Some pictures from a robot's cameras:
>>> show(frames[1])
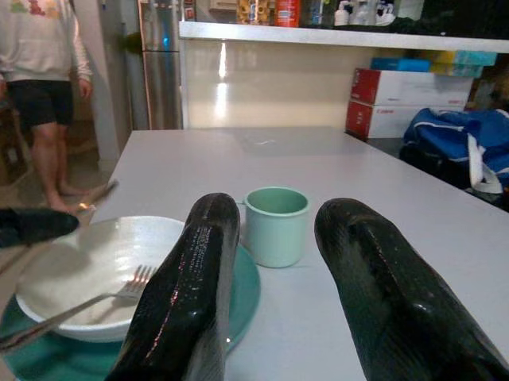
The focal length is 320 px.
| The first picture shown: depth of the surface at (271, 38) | 81.5 centimeters |
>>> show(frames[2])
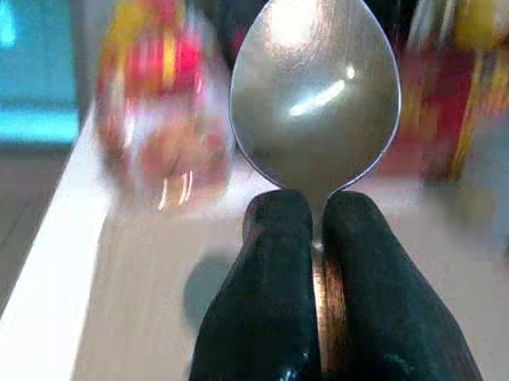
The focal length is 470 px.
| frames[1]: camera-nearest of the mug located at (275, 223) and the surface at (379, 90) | the mug located at (275, 223) |
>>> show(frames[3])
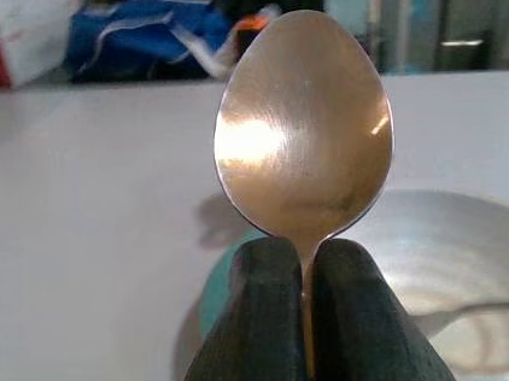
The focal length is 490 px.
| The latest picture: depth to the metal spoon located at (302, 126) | 12.5 centimeters |
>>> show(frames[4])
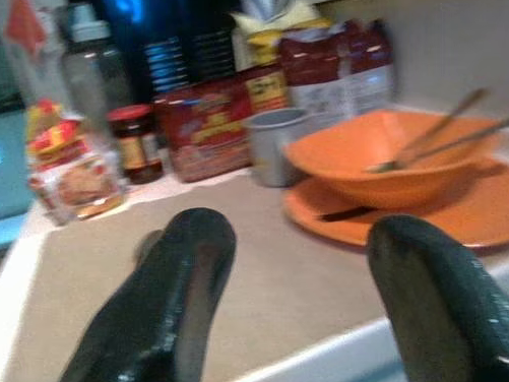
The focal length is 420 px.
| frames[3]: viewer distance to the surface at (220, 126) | 12.9 centimeters |
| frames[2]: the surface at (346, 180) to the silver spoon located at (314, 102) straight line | 2.2 centimeters |
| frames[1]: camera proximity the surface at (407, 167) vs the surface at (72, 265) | the surface at (72, 265) |
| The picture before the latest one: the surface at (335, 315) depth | 7.3 centimeters |
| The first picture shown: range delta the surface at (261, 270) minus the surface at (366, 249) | 29.6 centimeters |
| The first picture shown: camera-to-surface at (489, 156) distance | 71.9 centimeters |
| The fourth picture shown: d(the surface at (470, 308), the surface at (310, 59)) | 53.8 centimeters |
